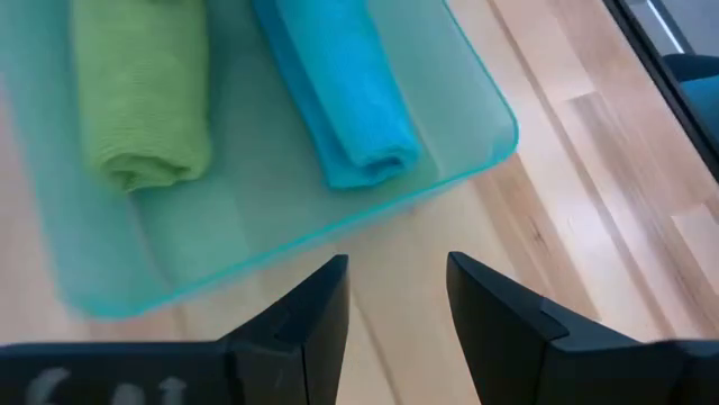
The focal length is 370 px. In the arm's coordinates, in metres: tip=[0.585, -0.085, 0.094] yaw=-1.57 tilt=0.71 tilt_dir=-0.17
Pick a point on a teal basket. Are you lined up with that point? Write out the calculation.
Teal basket: pixel (148, 246)
Where the gripper would land, going straight down: (357, 300)
Offset right in the picture ≈ -0.108 m
Offset up in the picture ≈ 0.024 m
Picture right, in the arm's axes = (cos(yaw), sin(yaw)) = (cos(-1.57), sin(-1.57)) = (0.001, -1.000)
Picture up, in the arm's axes = (-sin(yaw), cos(yaw)) = (1.000, 0.001)
Move = offset right × picture right + offset up × picture up = -0.108 × (0.001, -1.000) + 0.024 × (1.000, 0.001) = (0.024, 0.108) m
Target = tip + move = (0.585, -0.085) + (0.024, 0.108) = (0.609, 0.023) m
Distance to move = √(0.024² + 0.108²) = 0.111 m
Lined up (within 0.02 m)? 0.111 ≥ 0.02, so no
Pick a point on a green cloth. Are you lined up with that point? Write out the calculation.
Green cloth: pixel (140, 37)
Where the gripper would land, going straight down: (357, 300)
Offset right in the picture ≈ -0.106 m
Offset up in the picture ≈ 0.108 m
Picture right, in the arm's axes = (cos(yaw), sin(yaw)) = (cos(-1.57), sin(-1.57)) = (0.001, -1.000)
Picture up, in the arm's axes = (-sin(yaw), cos(yaw)) = (1.000, 0.001)
Move = offset right × picture right + offset up × picture up = -0.106 × (0.001, -1.000) + 0.108 × (1.000, 0.001) = (0.108, 0.106) m
Target = tip + move = (0.585, -0.085) + (0.108, 0.106) = (0.693, 0.021) m
Distance to move = √(0.108² + 0.106²) = 0.151 m
Lined up (within 0.02 m)? 0.151 ≥ 0.02, so no
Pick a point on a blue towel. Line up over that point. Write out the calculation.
Blue towel: pixel (322, 38)
Where the gripper would land, going straight down: (357, 300)
Offset right in the picture ≈ -0.025 m
Offset up in the picture ≈ 0.122 m
Picture right, in the arm's axes = (cos(yaw), sin(yaw)) = (cos(-1.57), sin(-1.57)) = (0.001, -1.000)
Picture up, in the arm's axes = (-sin(yaw), cos(yaw)) = (1.000, 0.001)
Move = offset right × picture right + offset up × picture up = -0.025 × (0.001, -1.000) + 0.122 × (1.000, 0.001) = (0.122, 0.025) m
Target = tip + move = (0.585, -0.085) + (0.122, 0.025) = (0.707, -0.060) m
Distance to move = √(0.122² + 0.025²) = 0.125 m
Already lined up (within 0.02 m)? 0.125 ≥ 0.02, so no
